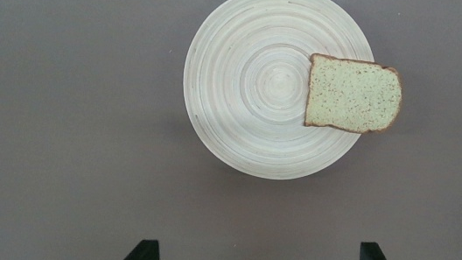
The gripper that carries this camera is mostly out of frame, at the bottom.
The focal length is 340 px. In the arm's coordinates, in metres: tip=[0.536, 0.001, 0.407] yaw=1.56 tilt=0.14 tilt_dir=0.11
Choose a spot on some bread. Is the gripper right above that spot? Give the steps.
Bread: at (354, 96)
Where the gripper would land: (271, 101)
Gap right in the picture ~ 0.127 m
Gap up in the picture ~ 0.012 m
Picture right, in the arm's axes = (cos(yaw), sin(yaw)) = (cos(1.56), sin(1.56)) = (0.011, 1.000)
Picture up, in the arm's axes = (-sin(yaw), cos(yaw)) = (-1.000, 0.011)
Move = gap right * picture right + gap up * picture up = 0.127 * (0.011, 1.000) + 0.012 * (-1.000, 0.011) = (-0.011, 0.127) m
Target = tip + move = (0.536, 0.001) + (-0.011, 0.127) = (0.525, 0.128) m
Length of the move = sqrt((-0.011)**2 + 0.127**2) = 0.127 m
Lined up (within 0.02 m)? 0.127 >= 0.02, so no
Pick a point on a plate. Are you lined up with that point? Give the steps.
Plate: at (246, 79)
Where the gripper would land: (271, 101)
Gap right in the picture ~ -0.040 m
Gap up in the picture ~ 0.038 m
Picture right, in the arm's axes = (cos(yaw), sin(yaw)) = (cos(1.56), sin(1.56)) = (0.011, 1.000)
Picture up, in the arm's axes = (-sin(yaw), cos(yaw)) = (-1.000, 0.011)
Move = gap right * picture right + gap up * picture up = -0.040 * (0.011, 1.000) + 0.038 * (-1.000, 0.011) = (-0.038, -0.040) m
Target = tip + move = (0.536, 0.001) + (-0.038, -0.040) = (0.498, -0.039) m
Length of the move = sqrt((-0.038)**2 + (-0.040)**2) = 0.055 m
Lined up (within 0.02 m)? 0.055 >= 0.02, so no
